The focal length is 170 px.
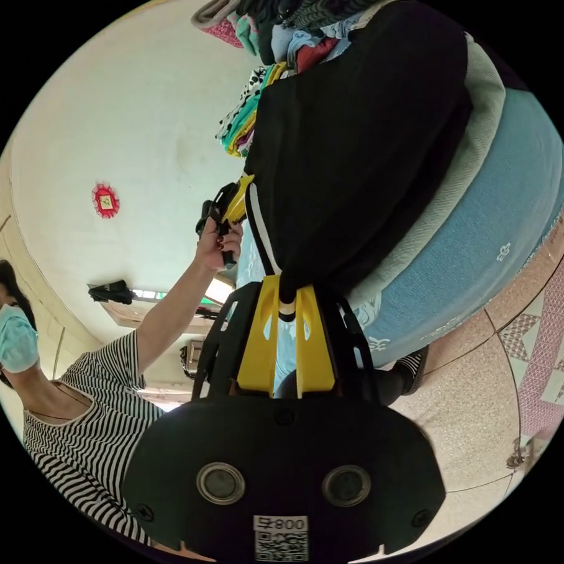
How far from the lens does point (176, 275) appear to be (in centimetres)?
132.1

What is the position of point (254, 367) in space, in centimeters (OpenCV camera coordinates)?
(-1.1, 3.4, 6.5)

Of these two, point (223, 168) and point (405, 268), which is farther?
point (223, 168)

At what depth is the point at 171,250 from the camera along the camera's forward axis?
1108mm

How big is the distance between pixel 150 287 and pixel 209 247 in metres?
1.528

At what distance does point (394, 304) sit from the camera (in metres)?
0.150

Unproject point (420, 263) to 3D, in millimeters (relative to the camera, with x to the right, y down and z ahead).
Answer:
(119, -16, 121)

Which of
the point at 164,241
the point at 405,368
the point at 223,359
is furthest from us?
the point at 164,241

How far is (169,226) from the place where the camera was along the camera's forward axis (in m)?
0.955

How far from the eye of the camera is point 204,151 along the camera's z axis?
66.0cm

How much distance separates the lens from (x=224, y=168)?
75.2 cm

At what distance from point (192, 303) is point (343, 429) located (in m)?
0.358

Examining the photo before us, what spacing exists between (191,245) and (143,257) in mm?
440

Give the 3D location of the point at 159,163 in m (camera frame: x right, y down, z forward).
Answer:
(-0.625, -0.601, 0.634)

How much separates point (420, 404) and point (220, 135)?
3.621 feet

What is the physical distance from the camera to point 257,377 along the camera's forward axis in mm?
62

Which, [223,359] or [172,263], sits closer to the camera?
[223,359]

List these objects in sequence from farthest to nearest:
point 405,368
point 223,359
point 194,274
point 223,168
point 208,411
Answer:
point 223,168 → point 405,368 → point 194,274 → point 223,359 → point 208,411

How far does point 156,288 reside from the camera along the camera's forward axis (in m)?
1.405

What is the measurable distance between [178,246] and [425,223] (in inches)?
51.63

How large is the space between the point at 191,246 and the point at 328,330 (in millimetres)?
1254

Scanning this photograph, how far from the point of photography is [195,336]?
222.5 centimetres

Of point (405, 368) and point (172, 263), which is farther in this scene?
point (172, 263)
